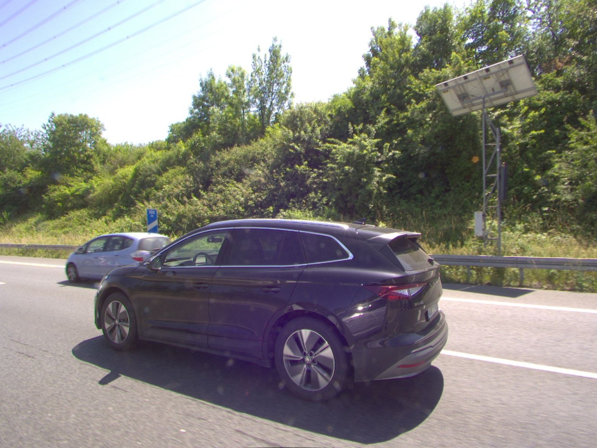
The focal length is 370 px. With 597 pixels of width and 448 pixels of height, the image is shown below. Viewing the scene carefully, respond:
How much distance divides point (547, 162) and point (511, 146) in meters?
1.45

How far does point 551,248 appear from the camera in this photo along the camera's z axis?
10.9m

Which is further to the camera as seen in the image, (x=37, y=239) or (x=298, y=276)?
(x=37, y=239)

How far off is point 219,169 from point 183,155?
5.09 m

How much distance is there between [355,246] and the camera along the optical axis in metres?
3.27

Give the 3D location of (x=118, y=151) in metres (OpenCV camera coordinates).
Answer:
(-19.67, -7.66, 39.34)

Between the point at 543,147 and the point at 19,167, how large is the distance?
50738 mm

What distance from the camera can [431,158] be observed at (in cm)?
1687

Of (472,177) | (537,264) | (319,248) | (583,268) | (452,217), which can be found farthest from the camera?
(472,177)

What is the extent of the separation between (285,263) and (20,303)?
710cm

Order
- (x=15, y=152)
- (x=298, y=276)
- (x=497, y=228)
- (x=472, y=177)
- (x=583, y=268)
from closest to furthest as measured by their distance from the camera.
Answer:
(x=298, y=276) → (x=583, y=268) → (x=497, y=228) → (x=472, y=177) → (x=15, y=152)

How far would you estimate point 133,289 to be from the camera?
436 cm

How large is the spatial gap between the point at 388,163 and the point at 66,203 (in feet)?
95.8

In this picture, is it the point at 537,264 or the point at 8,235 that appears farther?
the point at 8,235

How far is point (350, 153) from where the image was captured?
1790 cm

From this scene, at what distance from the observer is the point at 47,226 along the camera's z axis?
30658 millimetres

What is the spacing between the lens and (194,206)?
22.6 meters

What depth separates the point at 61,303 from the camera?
7.61 metres

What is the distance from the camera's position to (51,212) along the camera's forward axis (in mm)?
33363

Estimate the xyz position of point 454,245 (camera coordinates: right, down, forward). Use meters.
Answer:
(5.89, 0.77, 14.08)

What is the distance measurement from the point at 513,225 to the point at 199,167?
19.9 metres

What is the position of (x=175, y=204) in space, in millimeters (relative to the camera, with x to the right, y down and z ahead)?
(-7871, -1227, 23073)

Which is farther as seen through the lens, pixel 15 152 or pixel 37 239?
pixel 15 152
